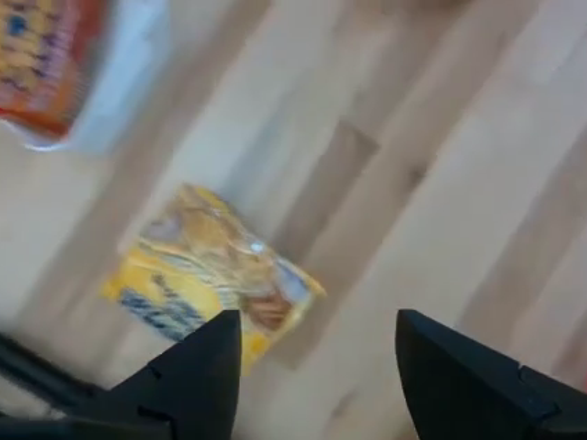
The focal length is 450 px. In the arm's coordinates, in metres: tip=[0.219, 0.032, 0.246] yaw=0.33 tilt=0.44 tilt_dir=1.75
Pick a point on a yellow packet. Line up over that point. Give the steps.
Yellow packet: at (200, 269)
Going straight down, the gripper lands at: (271, 305)
Error right in the picture ≈ -0.051 m
Error up in the picture ≈ 0.026 m
Picture right, in the arm's axes = (cos(yaw), sin(yaw)) = (cos(0.33), sin(0.33)) = (0.946, 0.324)
Picture up, in the arm's axes = (-sin(yaw), cos(yaw)) = (-0.324, 0.946)
Move = error right * picture right + error up * picture up = -0.051 * (0.946, 0.324) + 0.026 * (-0.324, 0.946) = (-0.057, 0.008) m
Goal = tip + move = (0.219, 0.032) + (-0.057, 0.008) = (0.162, 0.040) m
Length of the move = sqrt((-0.057)^2 + 0.008^2) = 0.058 m
Already lined up (within 0.02 m)? 0.058 >= 0.02, so no
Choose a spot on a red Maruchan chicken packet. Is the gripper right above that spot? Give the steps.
Red Maruchan chicken packet: at (3, 54)
Going straight down, the gripper lands at: (271, 305)
Error right in the picture ≈ -0.164 m
Error up in the picture ≈ 0.153 m
Picture right, in the arm's axes = (cos(yaw), sin(yaw)) = (cos(0.33), sin(0.33)) = (0.946, 0.324)
Picture up, in the arm's axes = (-sin(yaw), cos(yaw)) = (-0.324, 0.946)
Move = error right * picture right + error up * picture up = -0.164 * (0.946, 0.324) + 0.153 * (-0.324, 0.946) = (-0.205, 0.092) m
Goal = tip + move = (0.219, 0.032) + (-0.205, 0.092) = (0.014, 0.124) m
Length of the move = sqrt((-0.205)^2 + 0.092^2) = 0.225 m
Lined up (within 0.02 m)? 0.225 >= 0.02, so no
